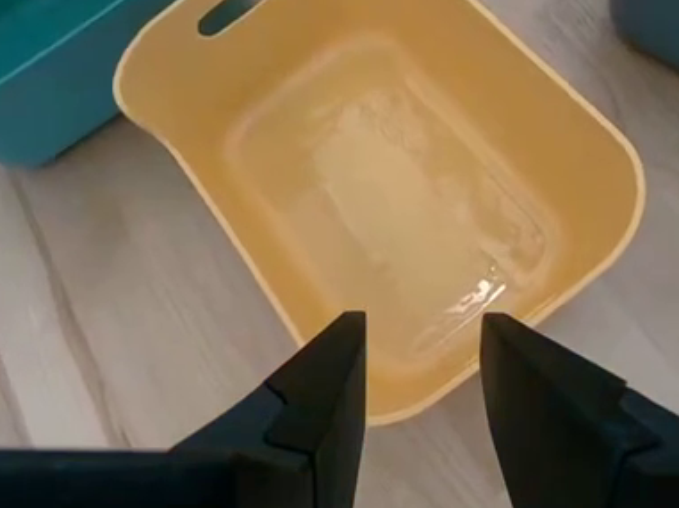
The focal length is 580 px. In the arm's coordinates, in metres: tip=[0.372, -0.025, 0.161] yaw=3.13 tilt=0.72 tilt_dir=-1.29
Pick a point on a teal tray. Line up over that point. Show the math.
Teal tray: pixel (2, 27)
Spot straight below the gripper: (482, 383)
Error right in the image ≈ -0.297 m
Error up in the image ≈ 0.230 m
Image right, in the arm's axes = (cos(yaw), sin(yaw)) = (cos(3.13), sin(3.13)) = (-1.000, 0.012)
Image up, in the arm's axes = (-sin(yaw), cos(yaw)) = (-0.012, -1.000)
Move = error right × image right + error up × image up = -0.297 × (-1.000, 0.012) + 0.230 × (-0.012, -1.000) = (0.294, -0.234) m
New position = tip + move = (0.372, -0.025) + (0.294, -0.234) = (0.666, -0.259) m
Length of the move = √(0.294² + (-0.234)²) = 0.376 m
Lined up to begin with (within 0.02 m)? 0.376 ≥ 0.02, so no
